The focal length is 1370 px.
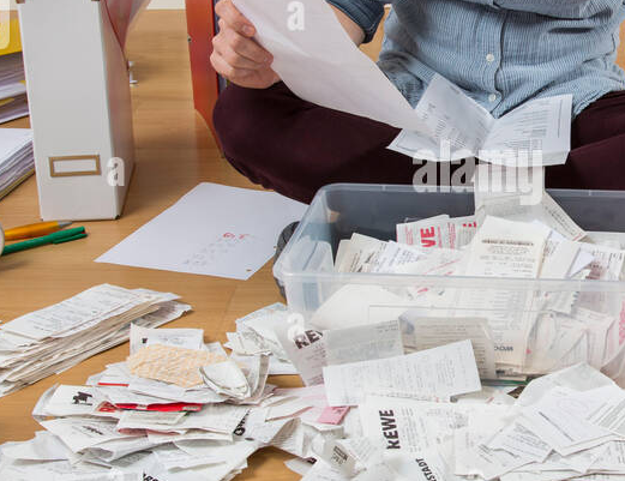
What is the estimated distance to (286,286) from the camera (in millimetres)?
1442

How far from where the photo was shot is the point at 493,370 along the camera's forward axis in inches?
56.4

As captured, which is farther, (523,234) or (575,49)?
(575,49)

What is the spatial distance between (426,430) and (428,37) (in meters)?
0.63

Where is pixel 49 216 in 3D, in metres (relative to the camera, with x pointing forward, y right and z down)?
(1.92, -0.35, -0.03)

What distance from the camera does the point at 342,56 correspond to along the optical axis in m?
1.42

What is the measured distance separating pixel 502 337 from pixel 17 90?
45.2 inches

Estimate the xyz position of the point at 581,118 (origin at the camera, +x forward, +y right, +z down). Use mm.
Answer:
(1719, 341, -156)

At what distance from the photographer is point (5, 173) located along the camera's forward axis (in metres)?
2.04

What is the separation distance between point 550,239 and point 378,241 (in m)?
0.20

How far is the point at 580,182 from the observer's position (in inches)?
64.1

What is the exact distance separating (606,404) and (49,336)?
610mm

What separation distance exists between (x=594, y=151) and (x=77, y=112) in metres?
0.70

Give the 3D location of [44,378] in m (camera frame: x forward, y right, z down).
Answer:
(1.51, -0.28, 0.15)

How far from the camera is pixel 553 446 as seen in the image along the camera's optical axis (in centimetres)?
129

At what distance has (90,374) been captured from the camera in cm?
152

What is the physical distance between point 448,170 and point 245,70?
269 millimetres

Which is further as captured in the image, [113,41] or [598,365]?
[113,41]

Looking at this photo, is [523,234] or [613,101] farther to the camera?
[613,101]

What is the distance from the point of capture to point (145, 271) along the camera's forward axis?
1.76 metres

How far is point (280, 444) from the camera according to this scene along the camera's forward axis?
1.35 metres
